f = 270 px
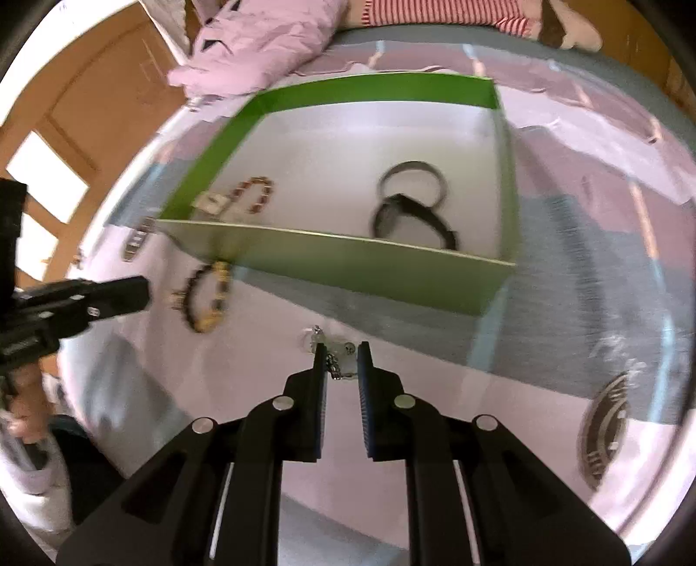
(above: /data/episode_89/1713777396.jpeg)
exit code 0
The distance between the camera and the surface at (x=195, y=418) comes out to 180 millimeters.
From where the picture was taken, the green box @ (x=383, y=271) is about 146 millimeters away.
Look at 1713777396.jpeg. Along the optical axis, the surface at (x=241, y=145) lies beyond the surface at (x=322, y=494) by 133 millimeters.
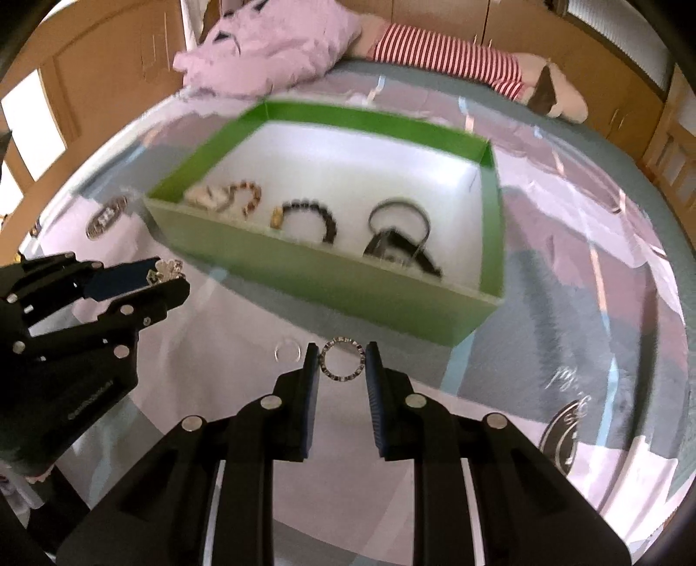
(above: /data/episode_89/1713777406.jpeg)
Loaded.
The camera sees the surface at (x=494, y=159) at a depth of 199 millimeters.
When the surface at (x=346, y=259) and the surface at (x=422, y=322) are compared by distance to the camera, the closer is the surface at (x=346, y=259).
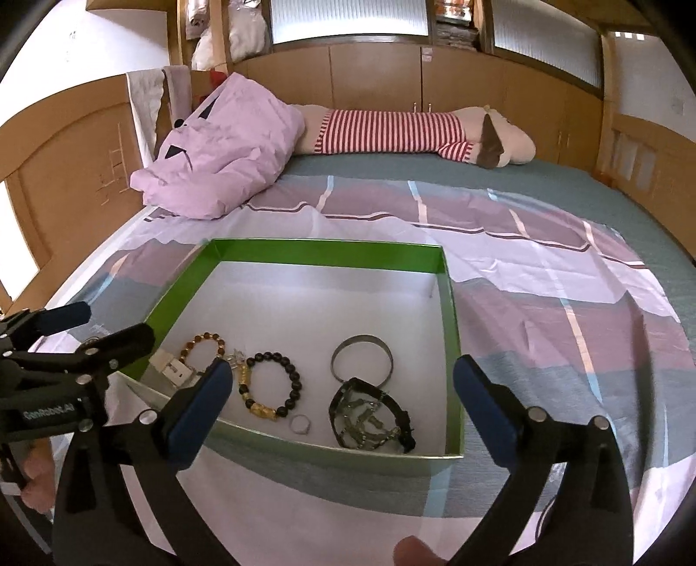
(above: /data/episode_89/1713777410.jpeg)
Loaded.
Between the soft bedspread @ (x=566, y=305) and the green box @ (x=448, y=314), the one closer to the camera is the green box.
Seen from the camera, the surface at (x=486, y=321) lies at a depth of 257 millimeters.
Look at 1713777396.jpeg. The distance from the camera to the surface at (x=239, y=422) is 69 millimeters.
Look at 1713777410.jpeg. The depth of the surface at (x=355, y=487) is 156 millimeters.
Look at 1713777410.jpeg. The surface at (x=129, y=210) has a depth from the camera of 543 millimeters.
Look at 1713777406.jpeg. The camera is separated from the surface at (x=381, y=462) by 143 millimeters.
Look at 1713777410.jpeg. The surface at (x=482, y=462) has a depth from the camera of 157 millimeters.
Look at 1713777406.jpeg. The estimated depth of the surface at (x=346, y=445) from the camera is 149 millimeters.
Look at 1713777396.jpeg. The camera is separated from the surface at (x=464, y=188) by 203 millimeters.
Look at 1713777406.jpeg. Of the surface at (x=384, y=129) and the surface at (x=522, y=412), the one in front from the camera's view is the surface at (x=522, y=412).
